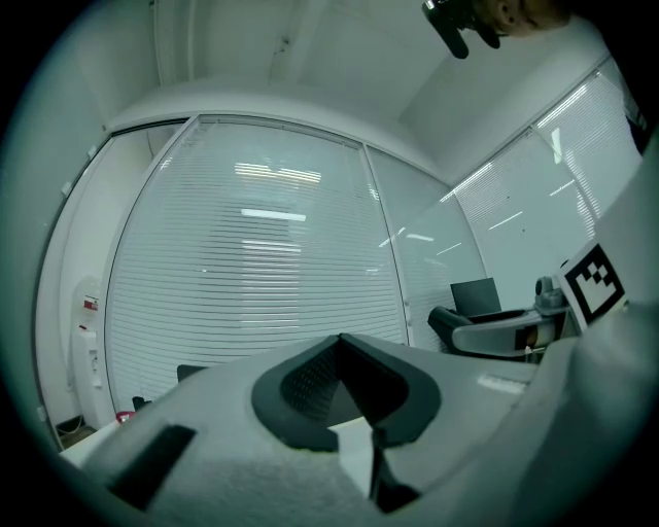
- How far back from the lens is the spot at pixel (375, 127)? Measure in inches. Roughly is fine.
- The camera is 50 inches from the spot at pixel (375, 127).
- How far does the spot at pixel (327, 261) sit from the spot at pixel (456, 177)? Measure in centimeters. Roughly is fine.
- Around 187 centimeters, point to point.
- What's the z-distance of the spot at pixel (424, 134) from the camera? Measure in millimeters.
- Its depth is about 1597 millimeters.
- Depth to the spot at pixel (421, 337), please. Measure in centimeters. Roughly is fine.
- 63 centimeters or so.
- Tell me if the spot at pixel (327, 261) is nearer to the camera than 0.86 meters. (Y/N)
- Y
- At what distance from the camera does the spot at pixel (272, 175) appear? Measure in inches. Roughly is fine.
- Its depth is about 25 inches.
